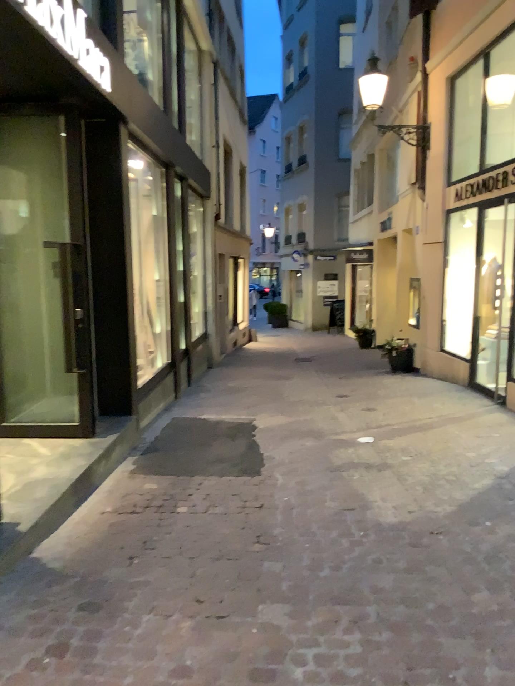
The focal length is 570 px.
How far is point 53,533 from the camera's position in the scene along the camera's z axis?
3068 millimetres

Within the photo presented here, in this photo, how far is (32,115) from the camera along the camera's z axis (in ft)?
14.2

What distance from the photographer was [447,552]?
297 cm

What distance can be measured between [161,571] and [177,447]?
219cm

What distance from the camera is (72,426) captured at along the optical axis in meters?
4.70

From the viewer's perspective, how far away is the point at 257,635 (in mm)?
2213

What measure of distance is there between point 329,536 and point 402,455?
1.74 metres

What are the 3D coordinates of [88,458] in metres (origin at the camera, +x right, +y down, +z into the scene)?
(-1.22, 0.89, 4.12)

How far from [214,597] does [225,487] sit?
4.77ft

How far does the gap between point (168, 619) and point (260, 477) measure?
6.31ft

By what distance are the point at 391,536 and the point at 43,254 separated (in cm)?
329

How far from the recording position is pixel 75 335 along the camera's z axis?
4523 millimetres

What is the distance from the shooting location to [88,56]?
3744 mm

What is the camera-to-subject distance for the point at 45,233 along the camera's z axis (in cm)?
447

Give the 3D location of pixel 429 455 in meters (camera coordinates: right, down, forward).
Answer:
(1.43, 1.00, 4.70)

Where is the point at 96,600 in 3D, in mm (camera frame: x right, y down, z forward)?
(-688, 1141, 2438)

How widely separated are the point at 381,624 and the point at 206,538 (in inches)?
43.9

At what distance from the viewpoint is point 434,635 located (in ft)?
7.35
